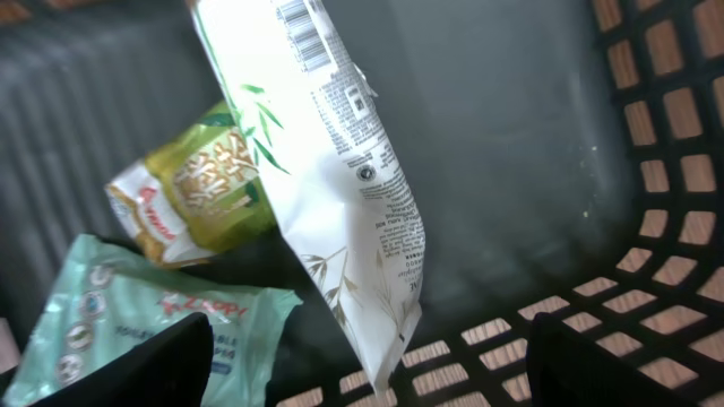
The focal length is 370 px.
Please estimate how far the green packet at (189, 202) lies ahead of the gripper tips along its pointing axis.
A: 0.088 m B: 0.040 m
A
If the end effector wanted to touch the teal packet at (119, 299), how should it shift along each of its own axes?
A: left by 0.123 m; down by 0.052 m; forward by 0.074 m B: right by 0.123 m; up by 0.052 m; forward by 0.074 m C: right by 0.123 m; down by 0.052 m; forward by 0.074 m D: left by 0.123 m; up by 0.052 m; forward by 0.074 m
A
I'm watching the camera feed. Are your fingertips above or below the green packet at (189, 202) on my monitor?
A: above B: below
B
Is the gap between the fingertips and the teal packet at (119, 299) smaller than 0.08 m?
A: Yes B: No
B
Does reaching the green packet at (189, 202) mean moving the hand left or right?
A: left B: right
A
